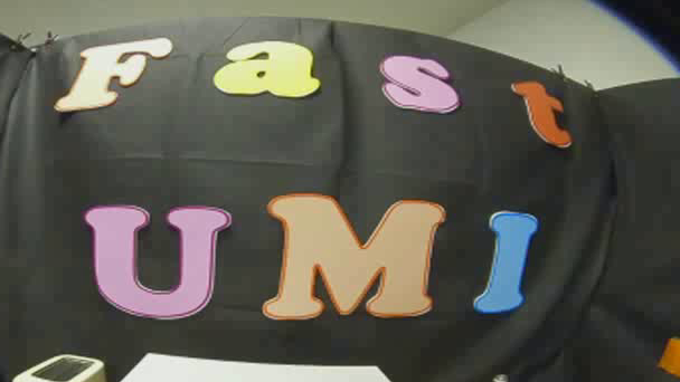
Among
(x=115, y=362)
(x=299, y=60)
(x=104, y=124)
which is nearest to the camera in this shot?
(x=115, y=362)

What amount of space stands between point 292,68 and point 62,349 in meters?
0.878

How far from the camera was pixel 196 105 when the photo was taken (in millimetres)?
699

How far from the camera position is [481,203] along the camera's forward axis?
0.770 meters

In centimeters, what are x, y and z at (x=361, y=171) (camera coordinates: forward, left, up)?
(73.6, -4.6, 4.6)

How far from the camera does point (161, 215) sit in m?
0.635

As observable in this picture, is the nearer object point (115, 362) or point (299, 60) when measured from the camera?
point (115, 362)

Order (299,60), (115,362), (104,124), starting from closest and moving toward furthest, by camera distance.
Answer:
(115,362) < (104,124) < (299,60)

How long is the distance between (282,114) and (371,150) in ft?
0.663

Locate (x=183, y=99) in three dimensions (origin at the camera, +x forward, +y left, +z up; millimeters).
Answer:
(697, 314, 236)

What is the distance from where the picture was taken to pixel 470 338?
0.706 meters

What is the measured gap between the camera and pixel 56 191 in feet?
1.953

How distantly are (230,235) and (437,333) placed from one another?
0.492 m

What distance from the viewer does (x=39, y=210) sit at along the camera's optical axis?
57.3cm

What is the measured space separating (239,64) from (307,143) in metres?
0.259

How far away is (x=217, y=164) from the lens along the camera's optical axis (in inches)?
26.65

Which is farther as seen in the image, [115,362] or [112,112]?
[112,112]

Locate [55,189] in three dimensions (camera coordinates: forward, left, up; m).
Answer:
(0.596, 0.601, 0.037)

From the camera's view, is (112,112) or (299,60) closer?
(112,112)

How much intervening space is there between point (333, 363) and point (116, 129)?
2.384 ft

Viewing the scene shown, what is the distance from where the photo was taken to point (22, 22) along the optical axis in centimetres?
71.6

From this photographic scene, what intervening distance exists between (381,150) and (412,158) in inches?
2.72

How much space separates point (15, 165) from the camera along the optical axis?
0.574 meters
